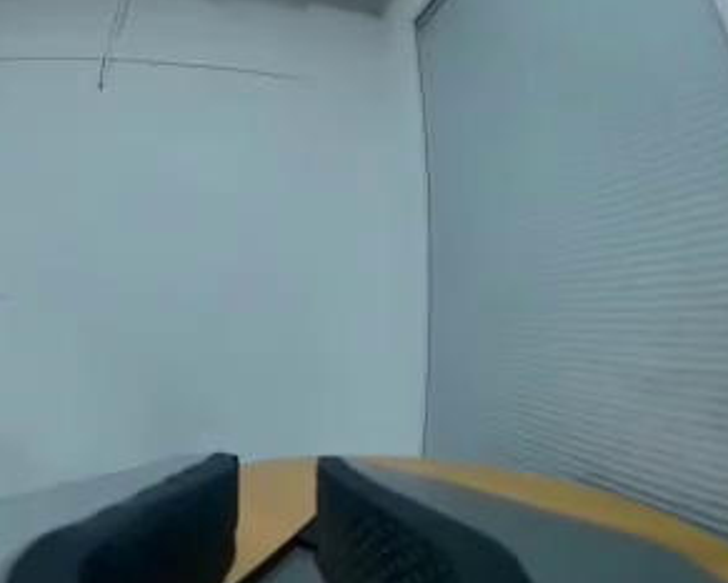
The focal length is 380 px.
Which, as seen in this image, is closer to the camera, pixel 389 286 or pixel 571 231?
pixel 571 231

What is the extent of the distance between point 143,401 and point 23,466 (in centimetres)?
53.6

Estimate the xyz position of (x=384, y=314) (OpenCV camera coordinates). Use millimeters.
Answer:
(79, 87, 1482)

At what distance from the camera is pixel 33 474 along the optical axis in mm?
957

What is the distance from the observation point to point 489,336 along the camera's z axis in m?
1.126

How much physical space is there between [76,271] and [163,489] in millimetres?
1364

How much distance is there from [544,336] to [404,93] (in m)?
1.116

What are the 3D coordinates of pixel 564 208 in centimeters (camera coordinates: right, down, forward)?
(49.0, -19.2, 88.7)

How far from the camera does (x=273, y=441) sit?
1.299m

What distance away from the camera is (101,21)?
1097mm

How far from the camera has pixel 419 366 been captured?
1.448 meters

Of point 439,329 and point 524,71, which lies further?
point 439,329

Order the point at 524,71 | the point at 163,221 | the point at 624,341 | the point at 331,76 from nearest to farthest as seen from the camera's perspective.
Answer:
the point at 624,341 → the point at 524,71 → the point at 163,221 → the point at 331,76

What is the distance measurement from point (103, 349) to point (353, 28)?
1721mm

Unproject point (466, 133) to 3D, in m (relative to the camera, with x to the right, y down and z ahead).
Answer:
(0.351, -0.510, 1.200)

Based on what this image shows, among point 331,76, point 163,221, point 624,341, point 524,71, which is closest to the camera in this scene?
point 624,341

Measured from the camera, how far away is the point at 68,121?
1053 mm

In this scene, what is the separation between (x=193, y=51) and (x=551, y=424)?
1.748m

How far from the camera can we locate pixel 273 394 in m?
1.309

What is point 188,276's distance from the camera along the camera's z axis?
1.213m

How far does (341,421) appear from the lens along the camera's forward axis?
1.398 m

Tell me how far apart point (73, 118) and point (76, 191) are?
0.988 feet

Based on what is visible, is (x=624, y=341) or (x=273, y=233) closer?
(x=624, y=341)
